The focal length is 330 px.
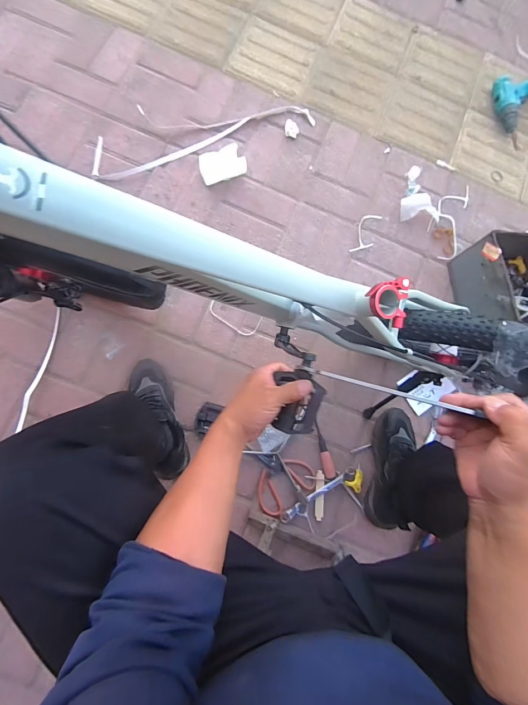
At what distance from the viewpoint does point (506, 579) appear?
308 millimetres

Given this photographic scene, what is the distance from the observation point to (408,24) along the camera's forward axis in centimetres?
106.3

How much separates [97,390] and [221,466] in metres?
0.527

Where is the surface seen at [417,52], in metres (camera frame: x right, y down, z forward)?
(0.499, -0.973, 1.058)

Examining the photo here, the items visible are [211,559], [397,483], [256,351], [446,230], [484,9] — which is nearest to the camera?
[211,559]

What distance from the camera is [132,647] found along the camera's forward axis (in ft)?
0.864

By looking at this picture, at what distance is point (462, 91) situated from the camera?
3.436 ft

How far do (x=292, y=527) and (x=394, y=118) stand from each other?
1.197 m

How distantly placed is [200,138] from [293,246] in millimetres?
406

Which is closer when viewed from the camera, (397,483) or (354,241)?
(397,483)

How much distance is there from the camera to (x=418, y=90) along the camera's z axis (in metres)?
1.034

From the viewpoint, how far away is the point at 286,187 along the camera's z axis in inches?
36.81

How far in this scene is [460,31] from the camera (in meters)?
1.092

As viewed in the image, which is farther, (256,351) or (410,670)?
(256,351)

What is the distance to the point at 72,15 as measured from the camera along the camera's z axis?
3.024ft

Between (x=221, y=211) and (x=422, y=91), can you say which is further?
(x=422, y=91)

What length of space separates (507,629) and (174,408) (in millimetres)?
672

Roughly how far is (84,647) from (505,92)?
1.552 metres

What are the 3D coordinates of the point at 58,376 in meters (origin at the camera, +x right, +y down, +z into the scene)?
(-0.490, 0.056, 0.775)

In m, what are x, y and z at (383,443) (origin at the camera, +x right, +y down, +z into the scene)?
(0.292, 0.223, 0.795)

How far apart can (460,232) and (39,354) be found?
119.2cm

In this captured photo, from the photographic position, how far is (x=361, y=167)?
95.7 centimetres

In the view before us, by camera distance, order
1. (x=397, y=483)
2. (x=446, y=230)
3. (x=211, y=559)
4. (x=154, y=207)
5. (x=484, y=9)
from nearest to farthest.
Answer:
(x=154, y=207) < (x=211, y=559) < (x=397, y=483) < (x=446, y=230) < (x=484, y=9)
